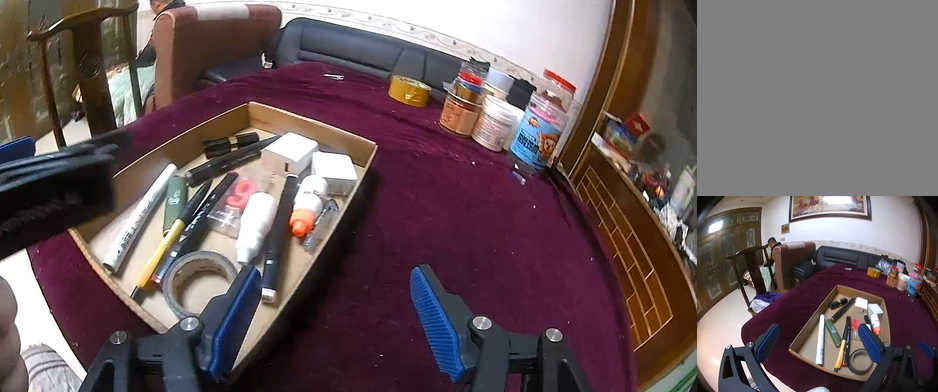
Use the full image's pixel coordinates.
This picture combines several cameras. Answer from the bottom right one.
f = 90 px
Let me know whether the cardboard tray located at [814, 315] is farther from the camera than 4 inches. Return a boolean. true
Is the spot at [862, 352] farther from the camera than the spot at [832, 307]? Return a boolean. false
Give me the range from the camera to the spot at [839, 259]. (in inches) Tell me briefly. From the lens, the spot at [839, 259] is about 59.1 inches away.
Compared with the spot at [789, 252], is the spot at [838, 292] farther from the camera? Return a boolean. false
